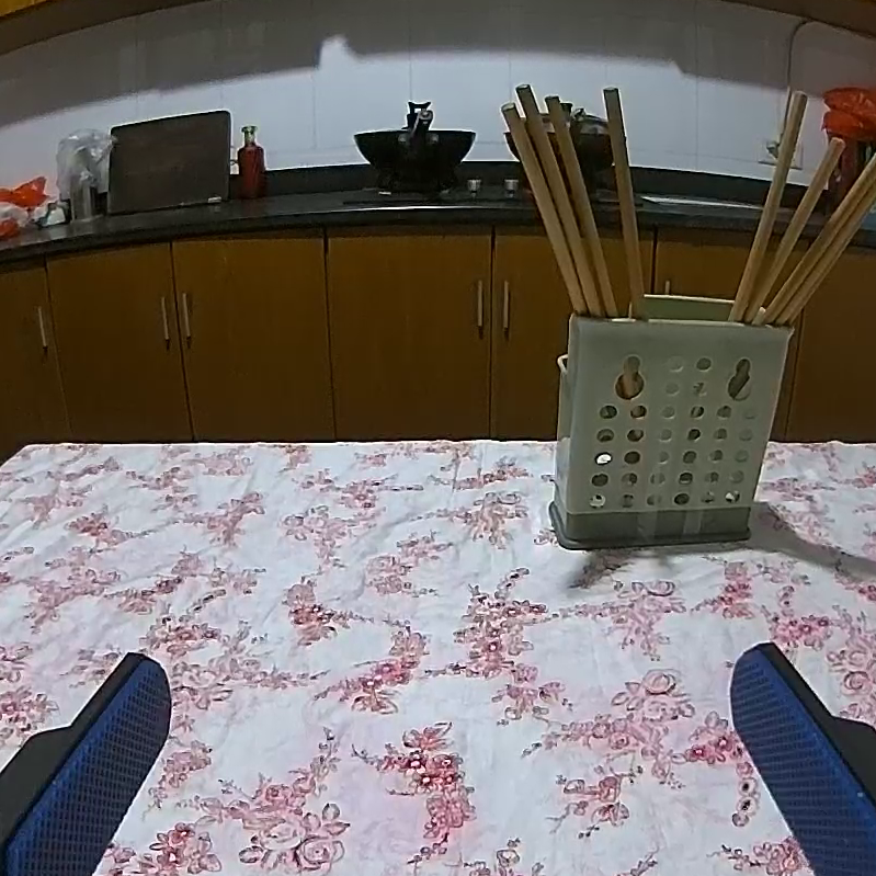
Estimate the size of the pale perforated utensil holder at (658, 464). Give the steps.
Physical size ≈ 15.5 cm
Edges: (664, 544), (677, 297)
Size in pixels = √((677 − 664)² + (544 − 297)²) = 247 px
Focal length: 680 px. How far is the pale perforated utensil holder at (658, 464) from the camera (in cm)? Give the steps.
Depth = focal length × physical size / size in pixels = 680 × 15.5 / 247 = 42.7 cm
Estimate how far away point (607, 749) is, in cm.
26.0
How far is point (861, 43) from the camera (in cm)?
168.2
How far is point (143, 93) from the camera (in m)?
1.791
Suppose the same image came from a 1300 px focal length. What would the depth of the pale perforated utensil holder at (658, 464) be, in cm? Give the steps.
Depth = focal length × physical size / size in pixels = 1300 × 15.5 / 247 = 81.6 cm
